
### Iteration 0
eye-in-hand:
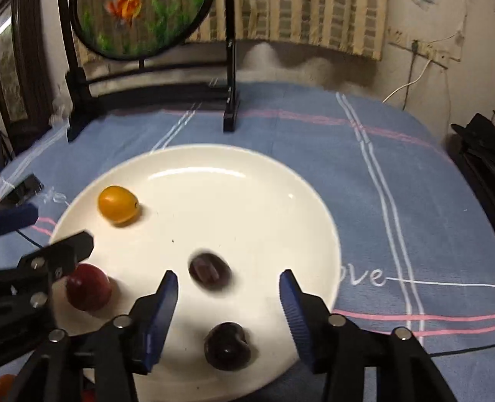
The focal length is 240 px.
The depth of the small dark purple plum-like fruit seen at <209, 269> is 0.15 m.
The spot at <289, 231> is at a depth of 0.20 m.

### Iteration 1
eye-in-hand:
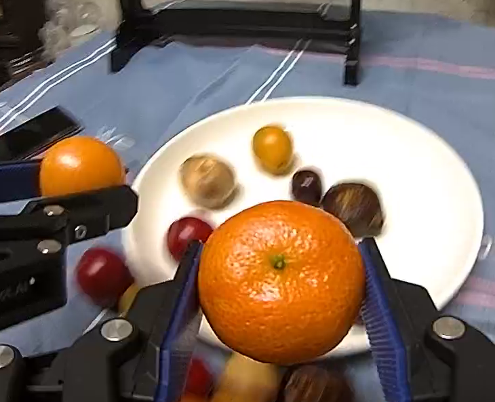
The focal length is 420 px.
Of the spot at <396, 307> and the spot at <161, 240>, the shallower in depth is the spot at <396, 307>.

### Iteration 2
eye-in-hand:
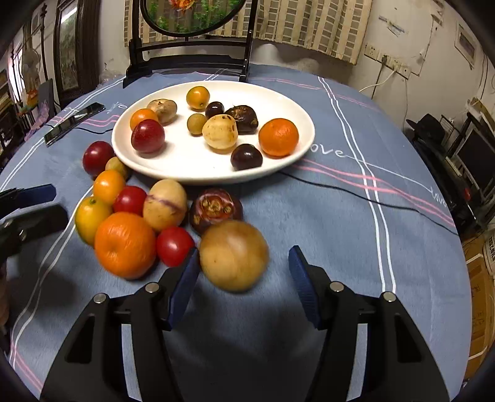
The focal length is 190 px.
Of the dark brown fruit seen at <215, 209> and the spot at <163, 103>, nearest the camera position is the dark brown fruit seen at <215, 209>.
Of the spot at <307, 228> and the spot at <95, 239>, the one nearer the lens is the spot at <95, 239>.
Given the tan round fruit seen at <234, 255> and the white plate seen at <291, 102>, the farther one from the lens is the white plate.
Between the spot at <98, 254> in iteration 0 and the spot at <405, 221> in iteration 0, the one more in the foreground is the spot at <98, 254> in iteration 0.
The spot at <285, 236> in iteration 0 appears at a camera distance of 0.20 m.
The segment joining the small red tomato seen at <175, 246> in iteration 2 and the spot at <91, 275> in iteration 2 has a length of 0.08 m.
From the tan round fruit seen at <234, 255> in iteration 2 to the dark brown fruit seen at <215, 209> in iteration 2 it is 0.05 m.
